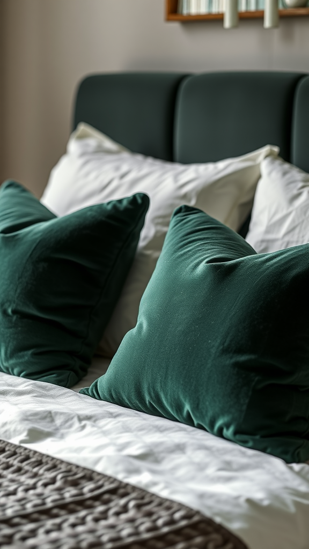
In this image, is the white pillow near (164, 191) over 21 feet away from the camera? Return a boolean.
false
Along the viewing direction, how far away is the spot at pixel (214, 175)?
The spot at pixel (214, 175) sits 10.0 feet from the camera.
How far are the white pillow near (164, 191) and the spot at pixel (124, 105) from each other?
The white pillow near (164, 191) and the spot at pixel (124, 105) are 1.9 feet apart.
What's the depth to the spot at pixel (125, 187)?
The camera is separated from the spot at pixel (125, 187) by 10.3 feet.
